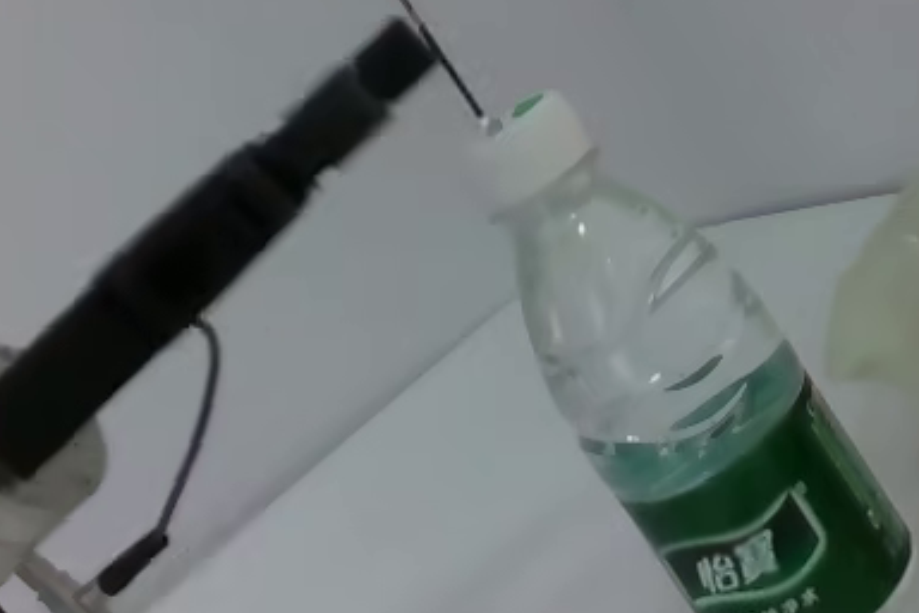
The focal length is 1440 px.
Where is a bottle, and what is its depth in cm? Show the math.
Position in the image: (702, 422)
Edge pixels: (603, 479), (794, 352)
Size in the image = √((794 − 603)² + (479 − 352)²) = 229 px
True size ≈ 5.8 cm
Distance = focal length × true size ÷ size in the image = 1440 × 5.8 ÷ 229 = 36.5 cm
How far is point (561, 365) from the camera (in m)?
0.36
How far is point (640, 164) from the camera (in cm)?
86.2
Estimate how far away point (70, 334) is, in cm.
34.3
